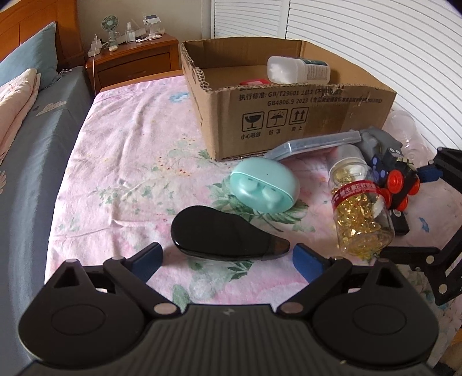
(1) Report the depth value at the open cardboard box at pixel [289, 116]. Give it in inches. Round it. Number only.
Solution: 7
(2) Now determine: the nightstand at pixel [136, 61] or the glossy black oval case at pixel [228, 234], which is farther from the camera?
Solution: nightstand
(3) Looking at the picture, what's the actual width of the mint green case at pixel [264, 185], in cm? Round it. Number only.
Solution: 6
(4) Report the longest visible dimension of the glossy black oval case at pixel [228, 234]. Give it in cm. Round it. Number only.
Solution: 9
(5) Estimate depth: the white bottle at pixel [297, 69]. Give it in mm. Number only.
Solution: 253
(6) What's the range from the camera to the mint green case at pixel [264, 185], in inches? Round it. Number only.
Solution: 7
